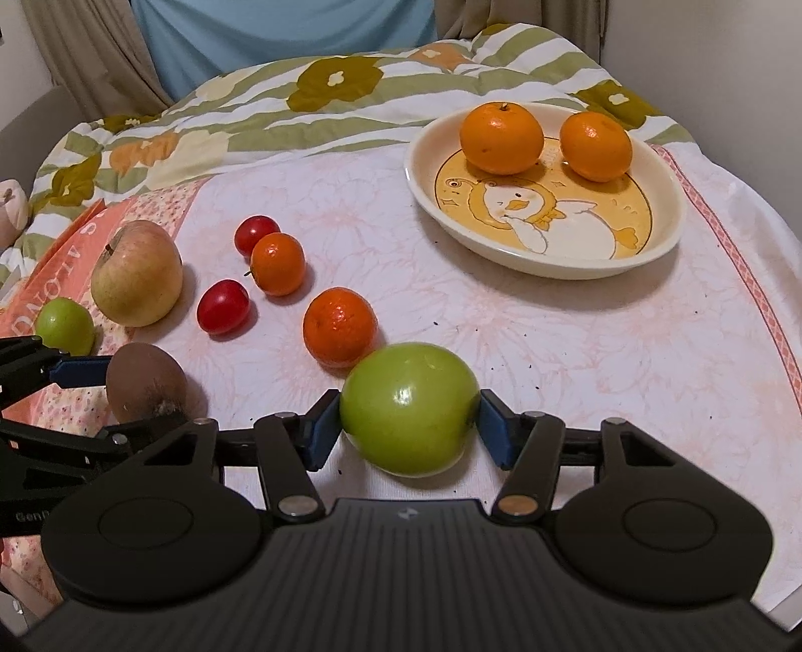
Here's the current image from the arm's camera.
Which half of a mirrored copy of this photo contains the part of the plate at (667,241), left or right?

left

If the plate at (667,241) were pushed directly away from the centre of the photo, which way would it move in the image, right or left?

right

